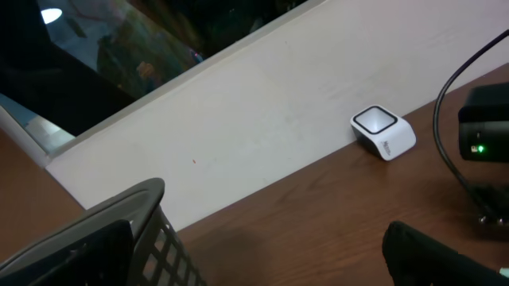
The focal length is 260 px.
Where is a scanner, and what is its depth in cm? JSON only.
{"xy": [383, 132], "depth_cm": 55.9}
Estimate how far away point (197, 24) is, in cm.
62.7
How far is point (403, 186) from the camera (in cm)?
48.7
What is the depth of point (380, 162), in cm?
57.8
